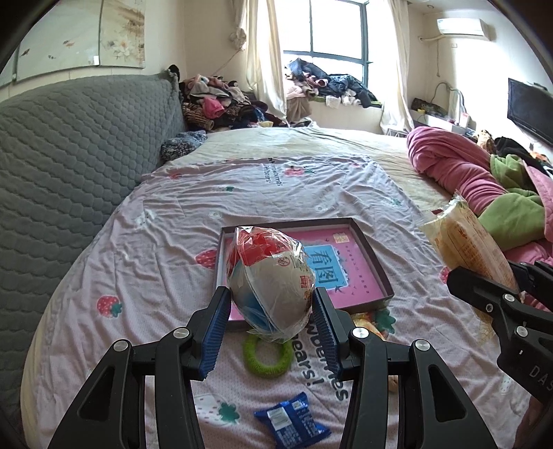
Of the two, the plastic-wrapped bowl at pixel (273,287) and the strawberry-print sheet at pixel (145,263), the farther is the strawberry-print sheet.
Of the two, the shallow box at pixel (373,266) and point (276,248), the farther is the shallow box at pixel (373,266).
Of the two, point (203,339) and point (282,344), the farther is point (282,344).
Of the two, point (234,154) and point (327,238), the farther is point (234,154).
Of the two, point (232,183) and point (241,164), the farther is point (241,164).
A string stretched from the strawberry-print sheet at pixel (145,263) to the shallow box at pixel (373,266) would measure 49.4 cm.
